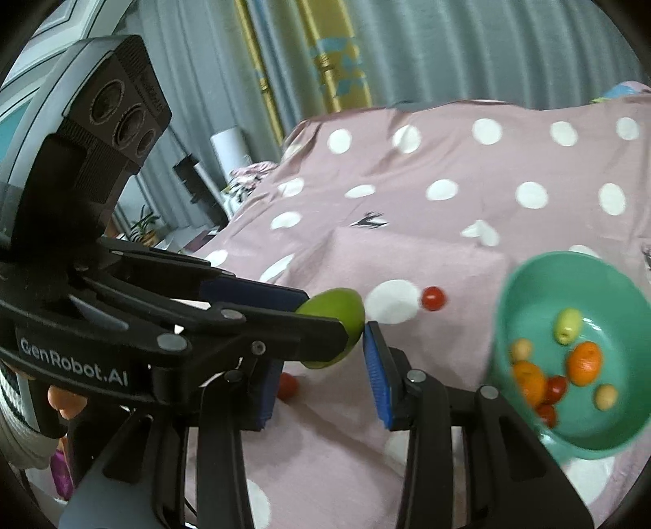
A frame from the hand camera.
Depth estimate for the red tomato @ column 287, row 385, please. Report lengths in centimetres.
21.7 centimetres

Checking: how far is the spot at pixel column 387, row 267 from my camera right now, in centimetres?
34.1 centimetres

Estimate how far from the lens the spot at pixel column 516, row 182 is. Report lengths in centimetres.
38.1 centimetres

